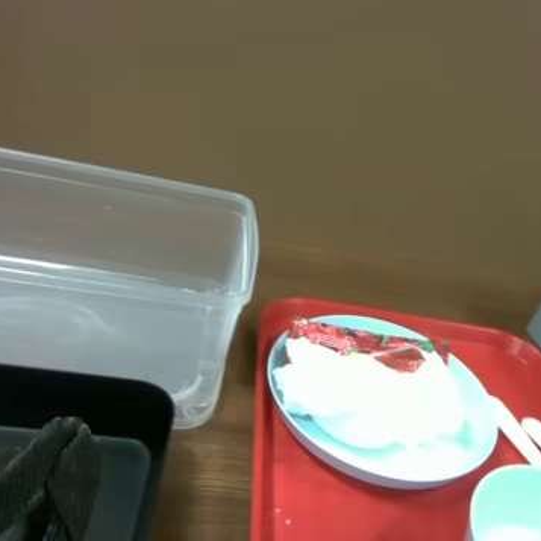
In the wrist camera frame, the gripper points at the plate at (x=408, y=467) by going down.
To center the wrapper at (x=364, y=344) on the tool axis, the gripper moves 25 mm right and 164 mm down.
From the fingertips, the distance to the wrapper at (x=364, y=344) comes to 317 mm.
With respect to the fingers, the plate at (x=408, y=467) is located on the right.
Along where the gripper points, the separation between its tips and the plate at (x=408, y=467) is 174 mm.
